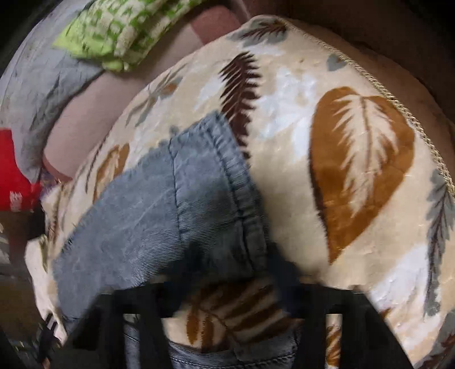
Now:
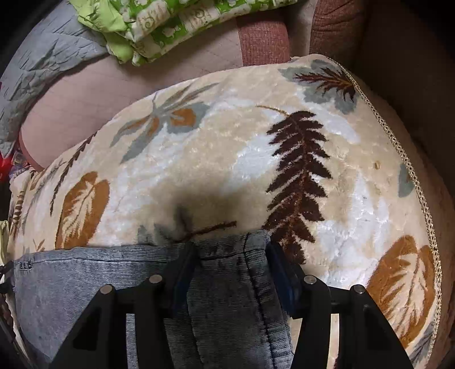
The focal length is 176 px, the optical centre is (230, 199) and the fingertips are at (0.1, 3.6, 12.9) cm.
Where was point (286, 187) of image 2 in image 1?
[231, 91]
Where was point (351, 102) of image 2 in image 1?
[282, 35]
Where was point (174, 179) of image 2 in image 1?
[167, 117]
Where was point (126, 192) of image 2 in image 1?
[139, 139]
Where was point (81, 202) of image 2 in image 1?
[110, 166]
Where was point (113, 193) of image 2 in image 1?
[132, 146]
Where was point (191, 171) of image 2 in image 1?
[176, 109]
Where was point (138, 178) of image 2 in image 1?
[146, 129]
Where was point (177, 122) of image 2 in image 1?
[165, 92]
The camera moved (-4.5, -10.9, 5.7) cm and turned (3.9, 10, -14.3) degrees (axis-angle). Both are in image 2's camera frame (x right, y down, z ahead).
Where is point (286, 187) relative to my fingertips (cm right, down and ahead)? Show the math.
In image 1: (231, 91)
Lens distortion: too large to triangulate
Depth by eye: about 13.6 cm
Right of the camera: about 4.5 cm
Down from the camera: about -1.0 cm
Offset = (right, down, depth) - fingertips = (4.5, -1.0, 13.6) - (0.1, 3.6, 12.9) = (4.4, -4.6, 0.7) cm
Between the fingers? no
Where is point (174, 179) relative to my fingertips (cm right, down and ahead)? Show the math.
In image 1: (167, 117)
Lens distortion: too large to triangulate
Depth by eye: about 15.6 cm
Right of the camera: about -5.2 cm
Down from the camera: about -1.9 cm
Offset = (right, down, depth) - fingertips = (-5.2, -1.9, 15.6) - (0.1, 3.6, 12.9) = (-5.3, -5.5, 2.7) cm
Between the fingers? no
